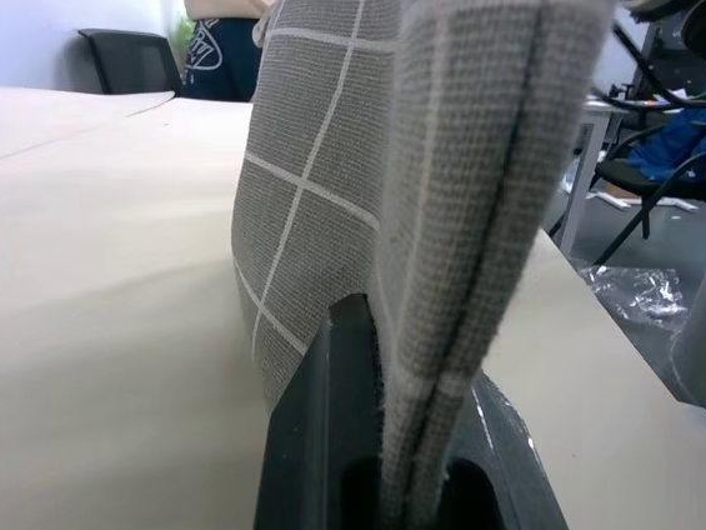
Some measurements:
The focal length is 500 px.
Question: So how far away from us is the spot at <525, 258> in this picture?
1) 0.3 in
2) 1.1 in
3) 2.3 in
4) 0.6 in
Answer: 3

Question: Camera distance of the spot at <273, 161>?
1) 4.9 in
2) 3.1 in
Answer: 1

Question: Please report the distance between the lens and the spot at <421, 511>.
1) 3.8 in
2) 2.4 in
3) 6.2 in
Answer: 2

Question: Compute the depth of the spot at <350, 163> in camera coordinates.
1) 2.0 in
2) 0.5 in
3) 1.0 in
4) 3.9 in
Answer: 4

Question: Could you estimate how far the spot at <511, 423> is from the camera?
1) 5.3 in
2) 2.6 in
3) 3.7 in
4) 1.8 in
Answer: 2

